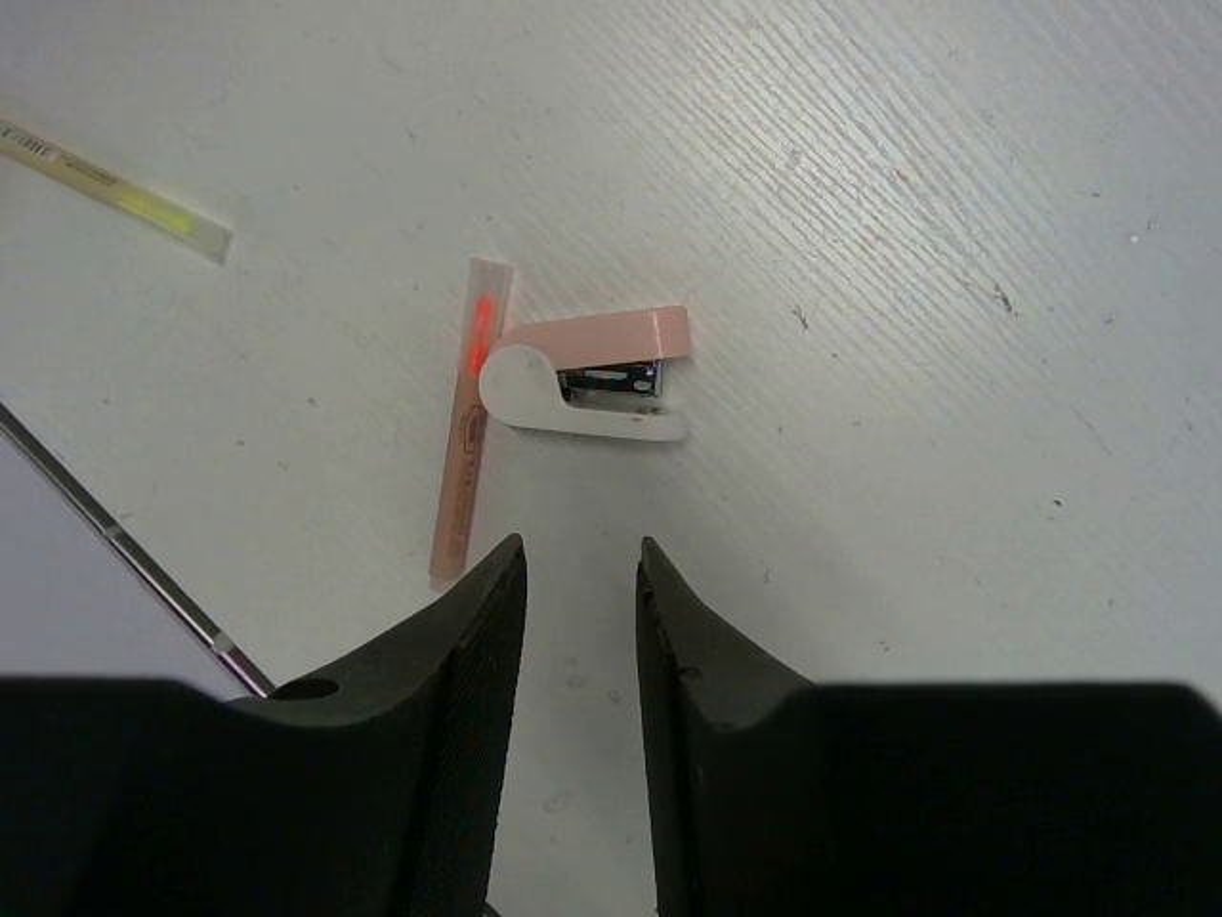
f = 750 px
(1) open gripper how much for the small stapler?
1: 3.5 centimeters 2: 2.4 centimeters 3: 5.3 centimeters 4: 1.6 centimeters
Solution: 1
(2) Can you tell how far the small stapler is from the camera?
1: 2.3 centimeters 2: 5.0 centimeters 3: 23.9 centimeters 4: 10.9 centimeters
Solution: 3
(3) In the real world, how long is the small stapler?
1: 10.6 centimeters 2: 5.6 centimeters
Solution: 2
